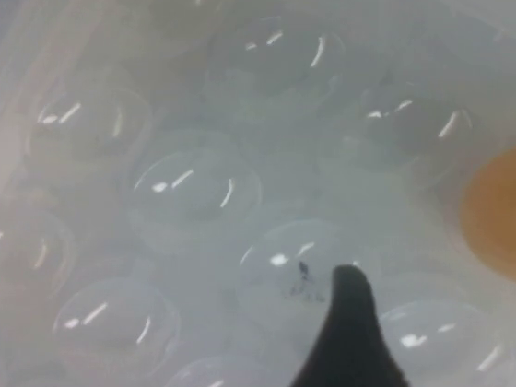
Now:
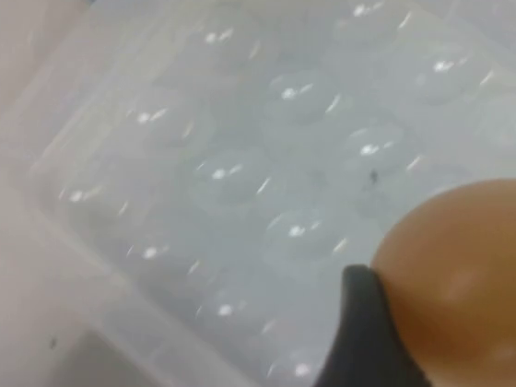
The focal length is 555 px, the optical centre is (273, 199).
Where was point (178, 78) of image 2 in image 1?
[40, 166]
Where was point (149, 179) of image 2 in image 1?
[24, 303]
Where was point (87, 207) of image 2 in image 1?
out of view
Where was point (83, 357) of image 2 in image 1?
out of view
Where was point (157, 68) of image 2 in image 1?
[13, 158]
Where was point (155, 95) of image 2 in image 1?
[16, 192]
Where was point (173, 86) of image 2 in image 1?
[36, 177]
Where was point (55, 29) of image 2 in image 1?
out of view
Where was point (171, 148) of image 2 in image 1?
[45, 259]
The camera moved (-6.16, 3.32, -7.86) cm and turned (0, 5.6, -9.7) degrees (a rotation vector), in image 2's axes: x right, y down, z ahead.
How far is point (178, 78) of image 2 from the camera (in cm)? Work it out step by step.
In image 1: (40, 166)
Lens distortion: small
With the camera's turn undone = (40, 166) rotated by (0, -5.6, 9.7) degrees = (-17, 119)
Disparity in x = -17 - 178 = -195 px
Pixels from centre = -17 - 273 = -290 px
Depth = (focal length * move right - pixels from centre * move ahead) / disparity = (555 * (-6.16) - (-290) * (-7.86)) / (-195) = (-3418.8 - 2279.4) / (-195) = -5698.2 / (-195) = 29.2 cm
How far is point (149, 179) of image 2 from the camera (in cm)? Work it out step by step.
In image 1: (24, 303)
Lens distortion: small
With the camera's turn undone = (24, 303) rotated by (0, -5.6, 9.7) degrees = (-59, 258)
Disparity in x = -59 - 149 = -208 px
Pixels from centre = -59 - 273 = -332 px
Depth = (focal length * move right - pixels from centre * move ahead) / disparity = (555 * (-6.16) - (-332) * (-7.86)) / (-208) = (-3418.8 - 2609.52) / (-208) = -6028.32 / (-208) = 29.0 cm
